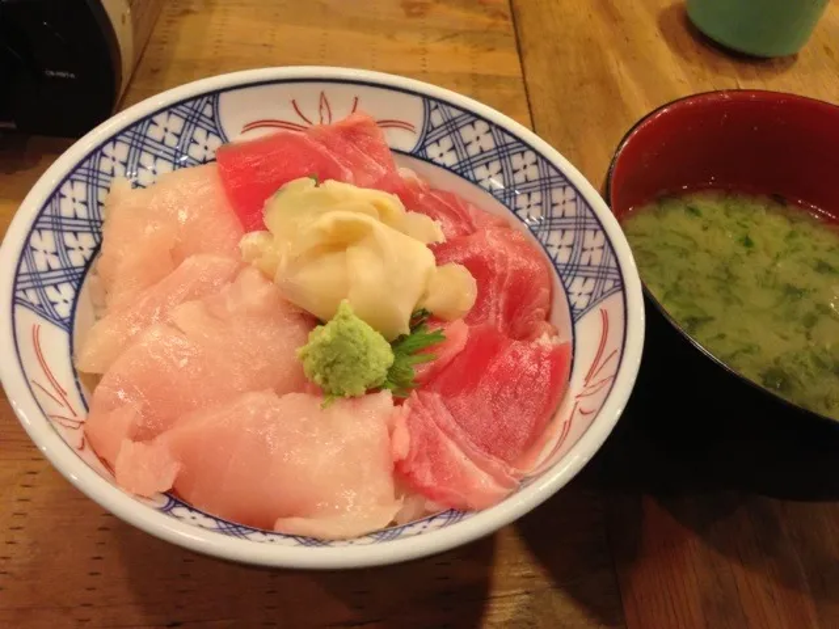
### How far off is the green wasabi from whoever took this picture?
Approx. 28.3 centimeters.

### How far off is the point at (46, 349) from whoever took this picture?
Approx. 29.1 centimeters.

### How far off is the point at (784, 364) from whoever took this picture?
Approx. 34.5 centimeters.

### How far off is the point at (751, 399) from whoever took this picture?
Approx. 29.4 centimeters.

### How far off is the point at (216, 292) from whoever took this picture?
Approx. 31.1 centimeters.

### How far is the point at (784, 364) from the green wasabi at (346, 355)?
Approx. 14.7 centimeters.

